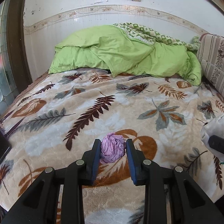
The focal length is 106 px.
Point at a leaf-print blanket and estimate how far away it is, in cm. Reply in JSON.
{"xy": [131, 106], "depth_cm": 32.6}
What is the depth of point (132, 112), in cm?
30.6
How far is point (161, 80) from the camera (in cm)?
52.9
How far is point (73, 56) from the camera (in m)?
0.54
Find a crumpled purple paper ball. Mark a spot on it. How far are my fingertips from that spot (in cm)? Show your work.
Where the fingertips would meet: at (113, 142), depth ≈ 13.1 cm
Crumpled purple paper ball: at (112, 148), depth ≈ 10.5 cm
Forward = object depth - fingertip depth = 10.5 - 13.1 = -2.6 cm
Right of the fingertips ≈ -0.1 cm
Down from the fingertips ≈ 0.0 cm
Total distance = √(forward² + right² + down²) = √((-2.6)² + (-0.1)² + 0.0²) = 2.6 cm
